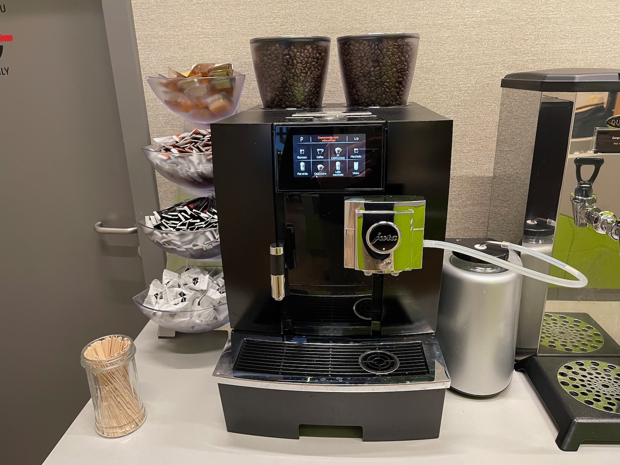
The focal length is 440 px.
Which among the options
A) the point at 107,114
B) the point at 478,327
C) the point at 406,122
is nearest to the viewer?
the point at 406,122

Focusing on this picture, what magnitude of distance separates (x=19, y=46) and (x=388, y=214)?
124 centimetres

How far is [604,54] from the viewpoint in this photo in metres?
0.97

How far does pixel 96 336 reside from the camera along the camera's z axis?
150 centimetres

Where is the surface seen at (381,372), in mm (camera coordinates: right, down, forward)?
(109, 213, 672)

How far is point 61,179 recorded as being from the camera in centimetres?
134

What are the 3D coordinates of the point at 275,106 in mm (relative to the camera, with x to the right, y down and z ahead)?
(-65, -235, 827)

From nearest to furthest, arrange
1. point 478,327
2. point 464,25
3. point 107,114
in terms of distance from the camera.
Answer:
point 478,327 < point 464,25 < point 107,114

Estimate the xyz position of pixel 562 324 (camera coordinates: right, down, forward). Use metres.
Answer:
(0.50, 0.18, 0.87)

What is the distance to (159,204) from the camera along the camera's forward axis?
112cm

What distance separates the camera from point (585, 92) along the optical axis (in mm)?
708

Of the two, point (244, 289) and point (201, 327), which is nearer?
point (244, 289)

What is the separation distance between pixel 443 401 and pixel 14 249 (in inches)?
53.9

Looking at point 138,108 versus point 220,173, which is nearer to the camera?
point 220,173

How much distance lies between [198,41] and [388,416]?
0.87 m

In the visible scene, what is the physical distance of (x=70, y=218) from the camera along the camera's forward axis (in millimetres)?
1377

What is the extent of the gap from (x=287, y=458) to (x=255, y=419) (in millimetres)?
77

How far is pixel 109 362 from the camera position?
708mm

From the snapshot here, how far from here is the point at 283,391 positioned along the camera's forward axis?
0.68 meters

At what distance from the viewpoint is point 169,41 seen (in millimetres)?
1005

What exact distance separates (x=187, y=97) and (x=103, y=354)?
50 centimetres

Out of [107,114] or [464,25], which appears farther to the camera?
[107,114]

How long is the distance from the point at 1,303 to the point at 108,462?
1.06 meters
